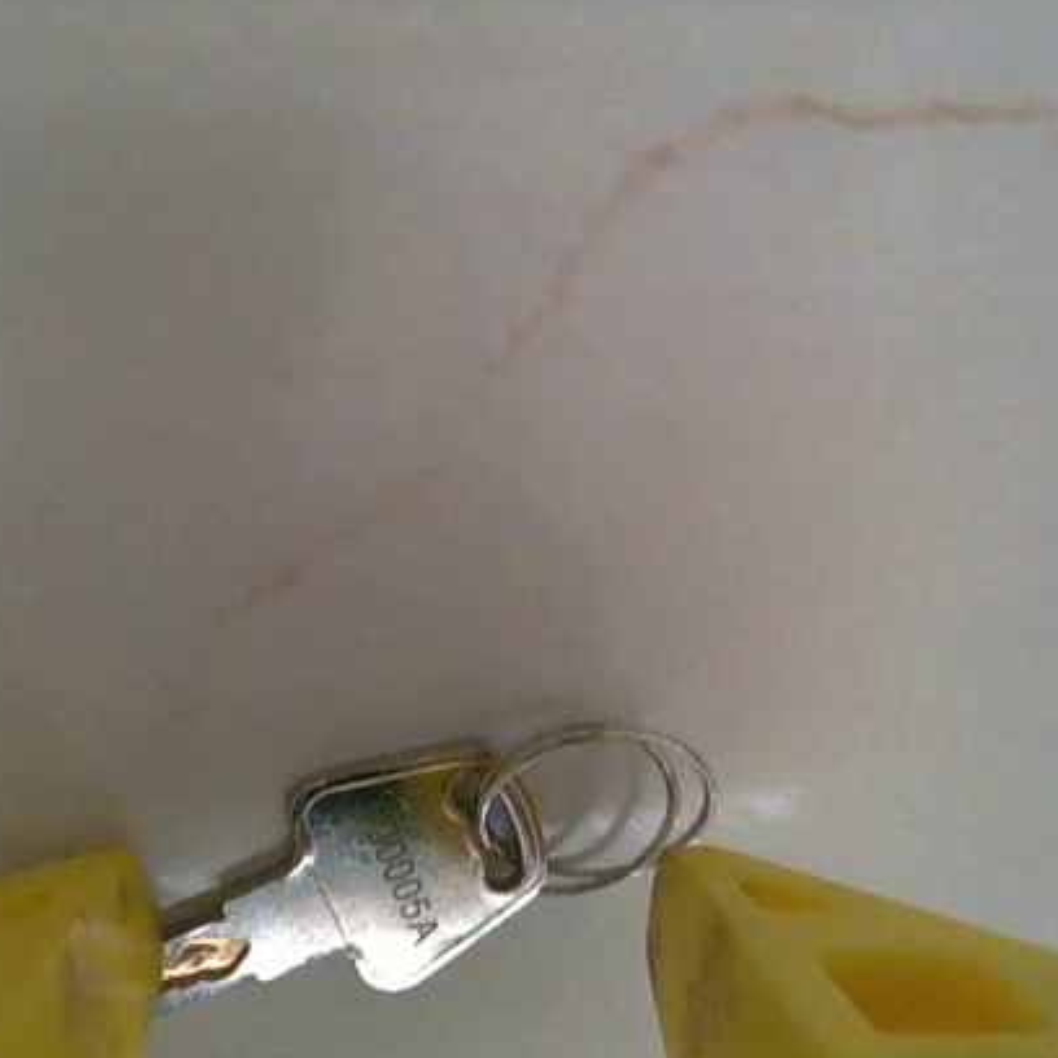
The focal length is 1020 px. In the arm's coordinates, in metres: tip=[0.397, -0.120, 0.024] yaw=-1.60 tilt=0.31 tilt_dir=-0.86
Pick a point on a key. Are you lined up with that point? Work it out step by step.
Key: pixel (377, 882)
Going straight down, the gripper lands at: (386, 880)
Offset right in the image ~ -0.001 m
Offset up in the image ~ 0.000 m
Image right, in the arm's axes = (cos(yaw), sin(yaw)) = (cos(-1.60), sin(-1.60)) = (-0.029, -1.000)
Image up, in the arm's axes = (-sin(yaw), cos(yaw)) = (1.000, -0.029)
Move = offset right * image right + offset up * image up = -0.001 * (-0.029, -1.000) + 0.000 * (1.000, -0.029) = (0.000, 0.001) m
Target = tip + move = (0.397, -0.120) + (0.000, 0.001) = (0.397, -0.119) m
Length of the move = sqrt(0.000**2 + 0.001**2) = 0.001 m
Lined up (within 0.02 m)? 0.001 < 0.02, so yes
